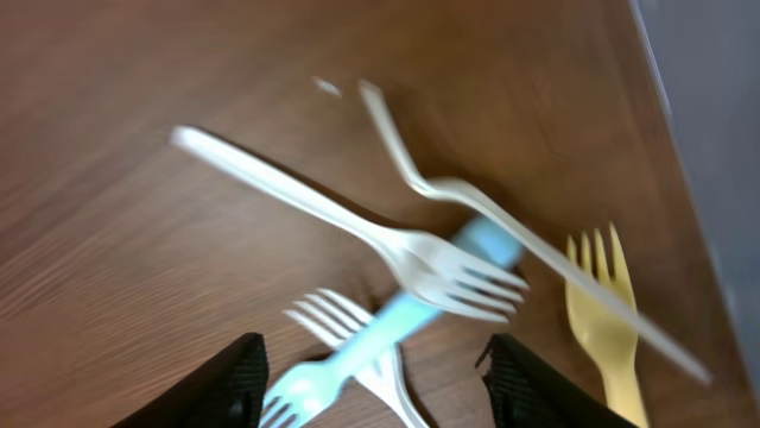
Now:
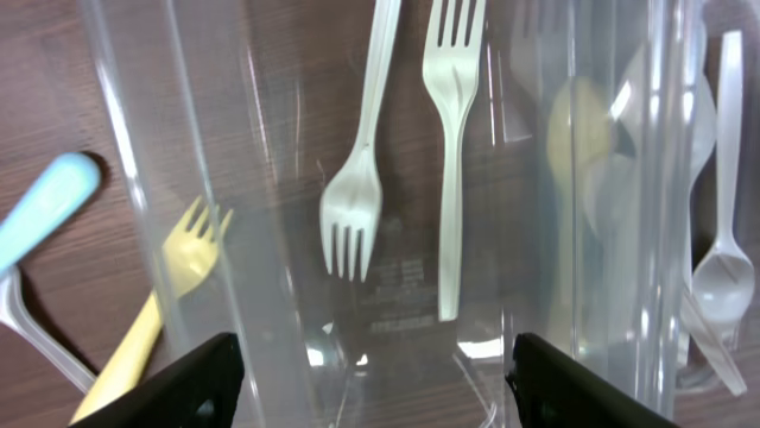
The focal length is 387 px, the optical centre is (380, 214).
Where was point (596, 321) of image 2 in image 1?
out of view
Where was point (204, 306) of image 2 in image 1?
[649, 374]
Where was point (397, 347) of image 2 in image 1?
out of view
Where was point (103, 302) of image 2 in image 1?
hidden
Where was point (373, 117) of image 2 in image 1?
out of view
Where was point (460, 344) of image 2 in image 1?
out of view
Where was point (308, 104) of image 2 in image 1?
out of view
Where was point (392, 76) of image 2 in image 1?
out of view
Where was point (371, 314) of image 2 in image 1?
out of view
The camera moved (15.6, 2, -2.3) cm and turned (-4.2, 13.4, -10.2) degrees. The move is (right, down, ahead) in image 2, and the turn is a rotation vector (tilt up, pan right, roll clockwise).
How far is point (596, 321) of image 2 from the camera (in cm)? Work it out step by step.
Match in image 1: out of view, so can't triangulate
Depth by eye ~ 21.3 cm
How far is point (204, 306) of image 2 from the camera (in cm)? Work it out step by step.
Match in image 1: (649, 374)
Lens distortion: small
With the camera's turn undone = (649, 374) rotated by (4.2, -13.4, 10.2) degrees = (502, 358)
Shift in x = 502 - 204 = 298 px
Pixels from centre = 502 - 380 = 122 px
Depth = (focal length * move right - pixels from centre * move ahead) / shift = (387 * 15.6 - 122 * (-2.3)) / 298 = (6037.2 - (-280.6)) / 298 = 6317.8 / 298 = 21.2 cm
